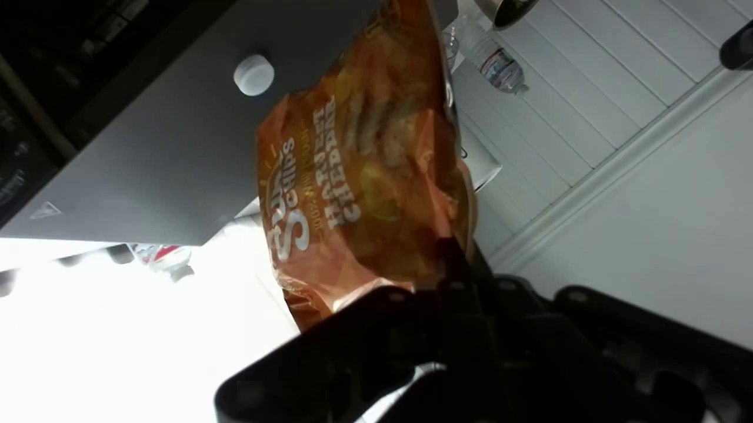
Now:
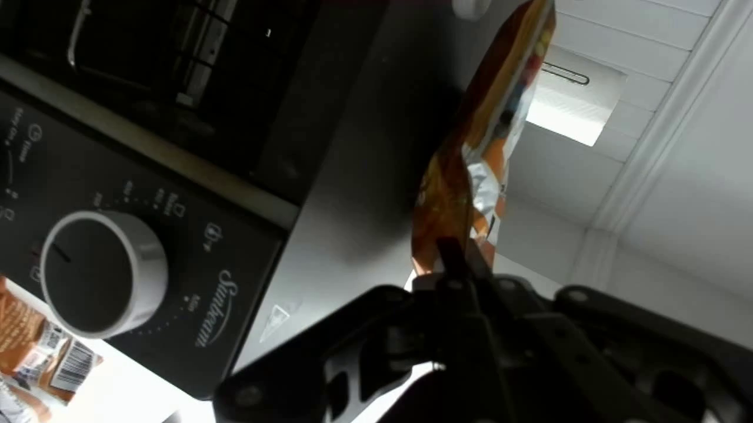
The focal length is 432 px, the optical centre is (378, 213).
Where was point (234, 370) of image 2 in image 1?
[5, 229]
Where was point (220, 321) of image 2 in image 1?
[1, 200]
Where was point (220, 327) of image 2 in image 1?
[5, 201]
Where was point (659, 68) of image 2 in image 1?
[566, 171]
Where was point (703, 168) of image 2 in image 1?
[566, 264]
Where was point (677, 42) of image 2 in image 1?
[586, 157]
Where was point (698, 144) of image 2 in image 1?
[569, 244]
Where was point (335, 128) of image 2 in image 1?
[111, 123]
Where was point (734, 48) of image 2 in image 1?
[622, 181]
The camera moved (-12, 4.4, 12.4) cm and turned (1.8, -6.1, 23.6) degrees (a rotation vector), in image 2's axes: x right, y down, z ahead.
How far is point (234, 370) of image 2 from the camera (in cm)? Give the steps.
In image 1: (5, 229)
Lens distortion: small
Corrected for the turn = (5, 229) rotated by (-1.8, 6.1, -23.6) degrees = (112, 369)
Shift in x = 112 - 234 = -122 px
Pixels from centre = 112 - 378 = -266 px
Depth = (focal length × move right - pixels from centre × move ahead) / shift = (432 × (-12) - (-266) × 12.4) / (-122) = (-5184 - (-3298.4)) / (-122) = -1885.6 / (-122) = 15.5 cm
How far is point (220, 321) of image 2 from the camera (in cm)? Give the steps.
In image 1: (1, 200)
Lens distortion: small
Corrected for the turn = (1, 200) rotated by (-1.8, 6.1, -23.6) degrees = (99, 346)
Shift in x = 99 - 220 = -121 px
Pixels from centre = 99 - 378 = -279 px
Depth = (focal length × move right - pixels from centre × move ahead) / shift = (432 × (-12) - (-279) × 12.4) / (-121) = (-5184 - (-3459.6)) / (-121) = -1724.4 / (-121) = 14.3 cm
